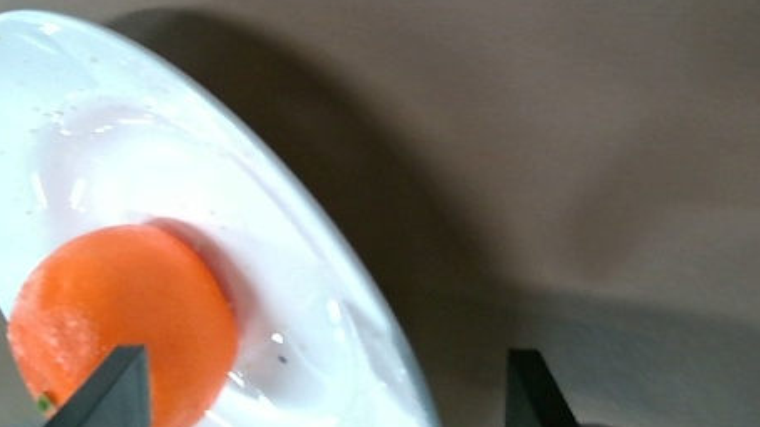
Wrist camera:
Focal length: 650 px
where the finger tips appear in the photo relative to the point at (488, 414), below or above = above
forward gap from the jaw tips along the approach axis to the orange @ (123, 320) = 33 mm
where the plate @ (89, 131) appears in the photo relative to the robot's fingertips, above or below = above
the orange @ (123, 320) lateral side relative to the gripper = left
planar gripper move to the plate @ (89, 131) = left: 88 mm and up: 52 mm
